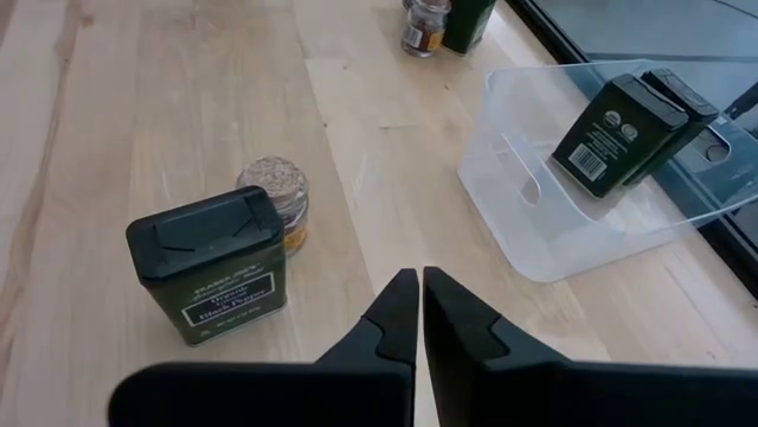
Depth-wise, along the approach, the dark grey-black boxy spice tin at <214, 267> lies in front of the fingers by 4.2 cm.
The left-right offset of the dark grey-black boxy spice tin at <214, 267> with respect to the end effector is 7.8 cm to the left.
